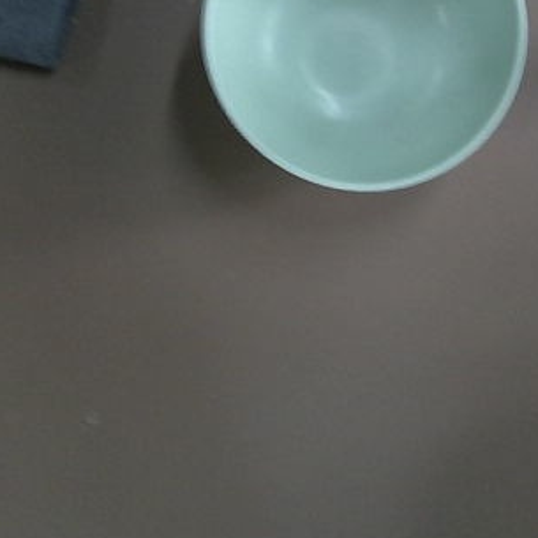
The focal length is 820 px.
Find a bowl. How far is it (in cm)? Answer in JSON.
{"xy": [364, 22], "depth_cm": 38.8}
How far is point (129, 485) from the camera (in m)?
0.376
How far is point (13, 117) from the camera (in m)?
0.371
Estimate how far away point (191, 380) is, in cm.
38.0
